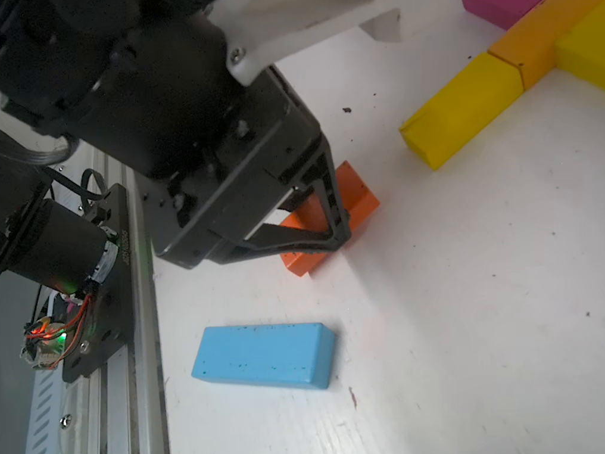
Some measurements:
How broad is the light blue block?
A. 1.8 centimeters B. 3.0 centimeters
B.
